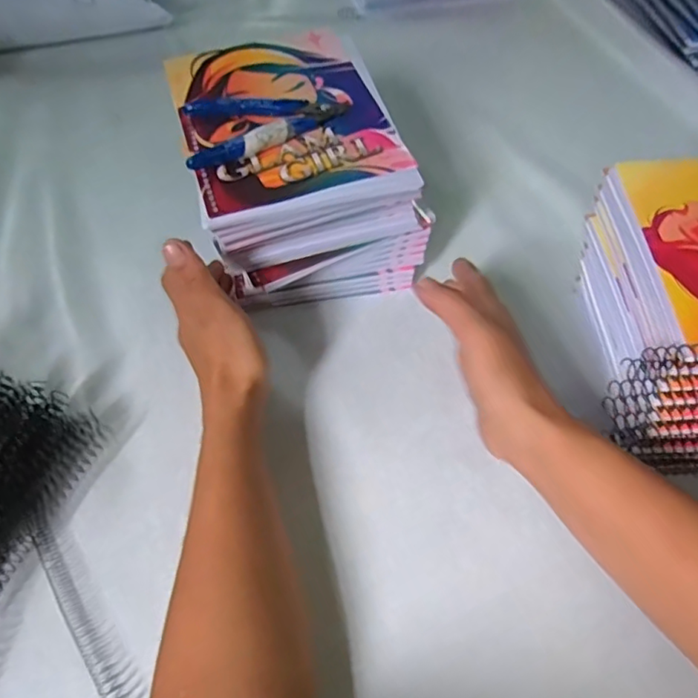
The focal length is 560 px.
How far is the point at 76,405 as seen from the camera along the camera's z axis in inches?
15.89

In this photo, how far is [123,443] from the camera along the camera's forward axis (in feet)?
1.301

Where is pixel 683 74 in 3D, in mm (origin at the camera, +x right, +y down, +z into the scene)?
(346, -284, 576)

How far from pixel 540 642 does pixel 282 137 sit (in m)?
0.359

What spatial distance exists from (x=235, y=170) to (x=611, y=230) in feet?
0.835

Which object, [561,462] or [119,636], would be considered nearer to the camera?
[561,462]

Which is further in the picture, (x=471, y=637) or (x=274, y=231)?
(x=274, y=231)

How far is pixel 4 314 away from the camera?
46.4 cm

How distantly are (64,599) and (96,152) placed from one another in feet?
1.481

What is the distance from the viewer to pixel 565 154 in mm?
545

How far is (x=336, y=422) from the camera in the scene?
402mm

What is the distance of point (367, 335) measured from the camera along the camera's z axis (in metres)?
0.446

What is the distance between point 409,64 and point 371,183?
35.0 centimetres

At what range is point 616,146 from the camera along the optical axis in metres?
0.537

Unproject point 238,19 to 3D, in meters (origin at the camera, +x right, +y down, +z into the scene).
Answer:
(-0.142, -0.423, 0.716)

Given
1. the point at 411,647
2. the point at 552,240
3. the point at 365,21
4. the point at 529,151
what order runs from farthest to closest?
the point at 365,21
the point at 529,151
the point at 552,240
the point at 411,647

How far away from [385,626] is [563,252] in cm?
32.4

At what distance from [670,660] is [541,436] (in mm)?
145

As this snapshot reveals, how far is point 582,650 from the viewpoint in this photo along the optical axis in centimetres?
31.4

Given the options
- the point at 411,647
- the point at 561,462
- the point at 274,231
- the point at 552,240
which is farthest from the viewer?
the point at 552,240

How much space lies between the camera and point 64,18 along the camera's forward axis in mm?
628

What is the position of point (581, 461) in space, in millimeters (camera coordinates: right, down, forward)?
(117, 56, 279)
